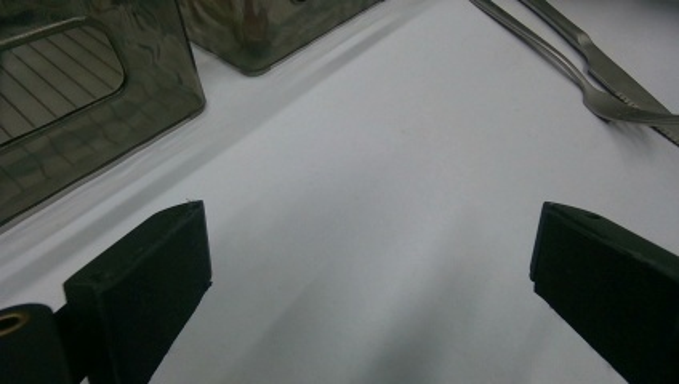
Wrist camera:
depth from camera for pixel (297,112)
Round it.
0.19 m
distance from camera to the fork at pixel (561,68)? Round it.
0.23 m
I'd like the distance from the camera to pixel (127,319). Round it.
0.06 m
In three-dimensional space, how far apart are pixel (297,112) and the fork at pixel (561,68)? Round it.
0.18 m
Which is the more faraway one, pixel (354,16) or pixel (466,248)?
Pixel (354,16)
